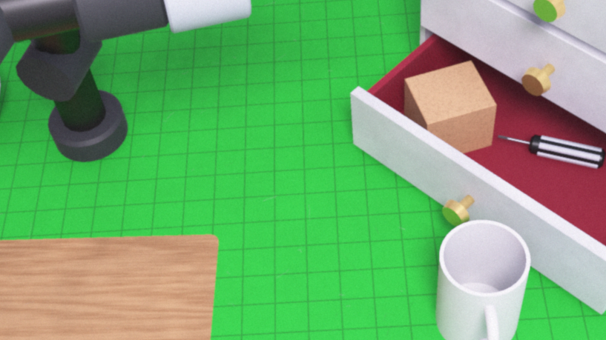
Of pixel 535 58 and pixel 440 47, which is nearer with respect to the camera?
pixel 535 58

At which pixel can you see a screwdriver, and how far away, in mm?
(564, 150), 962 mm

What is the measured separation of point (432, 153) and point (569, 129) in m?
0.185

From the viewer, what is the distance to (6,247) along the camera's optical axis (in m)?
0.981

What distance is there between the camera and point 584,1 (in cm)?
79.4

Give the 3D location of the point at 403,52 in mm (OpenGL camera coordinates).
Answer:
(117, 137, -1101)

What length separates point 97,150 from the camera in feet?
3.359

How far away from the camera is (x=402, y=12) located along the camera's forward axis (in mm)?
1141

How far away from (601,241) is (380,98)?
0.261m

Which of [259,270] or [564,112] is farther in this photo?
[564,112]

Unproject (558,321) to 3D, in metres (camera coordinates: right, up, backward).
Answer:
(0.237, -0.141, -0.881)

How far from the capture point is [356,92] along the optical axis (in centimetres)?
94.8

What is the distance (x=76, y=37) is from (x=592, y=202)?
53.7 cm

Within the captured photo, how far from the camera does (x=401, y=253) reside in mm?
939

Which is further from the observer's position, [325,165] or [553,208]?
[325,165]

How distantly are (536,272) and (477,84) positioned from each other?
198mm

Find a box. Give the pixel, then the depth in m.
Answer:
(452,106), 0.948 m

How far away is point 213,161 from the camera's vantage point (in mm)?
1028

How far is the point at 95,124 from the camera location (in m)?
1.021
